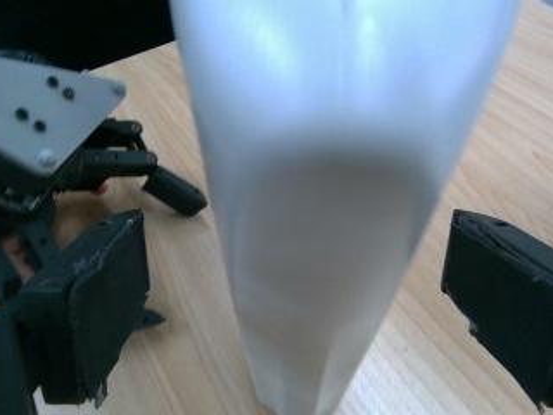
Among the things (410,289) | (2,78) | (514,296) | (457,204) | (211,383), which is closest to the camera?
(514,296)

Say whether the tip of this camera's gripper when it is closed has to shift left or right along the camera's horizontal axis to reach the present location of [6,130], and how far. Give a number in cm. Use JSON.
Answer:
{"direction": "left", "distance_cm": 10.7}

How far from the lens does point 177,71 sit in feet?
1.229

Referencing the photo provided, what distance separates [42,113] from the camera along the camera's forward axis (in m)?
0.148

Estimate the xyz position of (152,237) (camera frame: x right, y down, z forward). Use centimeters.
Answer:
(-8.5, 2.1, 25.6)

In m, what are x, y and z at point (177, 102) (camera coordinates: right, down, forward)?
(-0.092, -0.097, 0.344)

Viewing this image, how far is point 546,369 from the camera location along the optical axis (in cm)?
6.8

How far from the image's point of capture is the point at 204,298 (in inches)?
8.98

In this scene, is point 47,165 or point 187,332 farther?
point 187,332

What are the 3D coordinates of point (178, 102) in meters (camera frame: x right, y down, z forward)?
(-0.090, -0.097, 0.344)

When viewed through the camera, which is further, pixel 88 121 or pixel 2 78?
pixel 88 121

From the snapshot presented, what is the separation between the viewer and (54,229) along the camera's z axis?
264 millimetres

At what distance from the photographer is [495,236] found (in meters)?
0.083

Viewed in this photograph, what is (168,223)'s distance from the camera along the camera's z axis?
0.862 ft

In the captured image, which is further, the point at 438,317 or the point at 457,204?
the point at 457,204

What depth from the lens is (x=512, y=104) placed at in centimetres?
32.3

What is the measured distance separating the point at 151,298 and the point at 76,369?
17.3 centimetres

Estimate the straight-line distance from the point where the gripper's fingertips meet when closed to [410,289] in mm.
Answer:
143

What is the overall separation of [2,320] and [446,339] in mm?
210

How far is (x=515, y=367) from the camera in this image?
75 millimetres

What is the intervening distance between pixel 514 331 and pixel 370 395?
0.452ft

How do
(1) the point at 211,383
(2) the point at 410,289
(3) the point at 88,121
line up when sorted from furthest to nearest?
(2) the point at 410,289 > (1) the point at 211,383 > (3) the point at 88,121

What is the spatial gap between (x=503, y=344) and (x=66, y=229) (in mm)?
271

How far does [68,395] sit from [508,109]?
36.3cm

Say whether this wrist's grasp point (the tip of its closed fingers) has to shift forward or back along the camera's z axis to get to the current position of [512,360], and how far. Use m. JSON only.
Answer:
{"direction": "back", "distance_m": 0.037}

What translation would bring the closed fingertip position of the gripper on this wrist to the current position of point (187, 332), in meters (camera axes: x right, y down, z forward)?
(-0.056, 0.066, 0.103)
